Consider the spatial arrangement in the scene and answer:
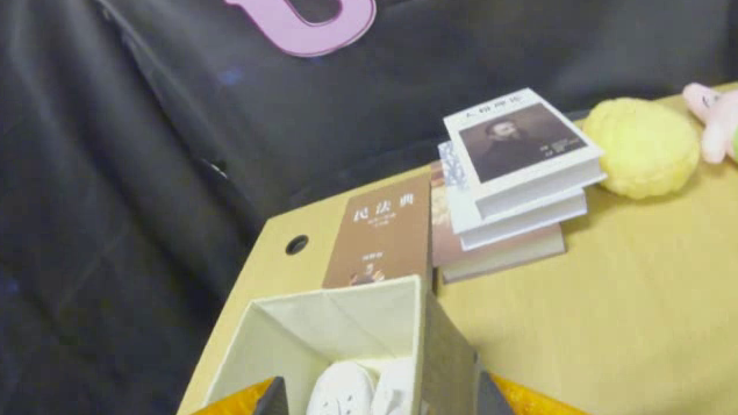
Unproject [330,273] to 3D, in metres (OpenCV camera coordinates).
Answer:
(-0.058, 0.113, 0.563)

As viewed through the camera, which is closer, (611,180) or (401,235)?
(611,180)

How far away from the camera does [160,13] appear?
75.7 cm

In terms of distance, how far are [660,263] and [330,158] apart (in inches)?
31.68

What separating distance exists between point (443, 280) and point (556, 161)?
0.744ft

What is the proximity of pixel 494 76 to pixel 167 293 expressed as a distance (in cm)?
94.7

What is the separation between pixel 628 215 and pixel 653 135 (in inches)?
5.06

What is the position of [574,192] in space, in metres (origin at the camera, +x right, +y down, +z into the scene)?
(0.241, -0.025, 0.403)

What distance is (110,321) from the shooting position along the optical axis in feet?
2.22

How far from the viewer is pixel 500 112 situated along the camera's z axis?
1.948 ft

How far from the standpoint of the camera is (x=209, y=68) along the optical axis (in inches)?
33.70

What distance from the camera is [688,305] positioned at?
0.28m

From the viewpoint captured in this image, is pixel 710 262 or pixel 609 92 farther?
pixel 609 92

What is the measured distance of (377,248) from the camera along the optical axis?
1.824ft

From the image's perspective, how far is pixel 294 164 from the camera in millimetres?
1016

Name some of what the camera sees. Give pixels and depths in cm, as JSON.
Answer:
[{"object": "yellow wooden table", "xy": [701, 317], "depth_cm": 26.1}, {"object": "brown book", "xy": [378, 236], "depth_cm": 57.8}, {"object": "yellow knitted plush", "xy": [640, 147], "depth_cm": 38.6}]

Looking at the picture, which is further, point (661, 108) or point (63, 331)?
point (63, 331)

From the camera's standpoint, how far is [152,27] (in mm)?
785
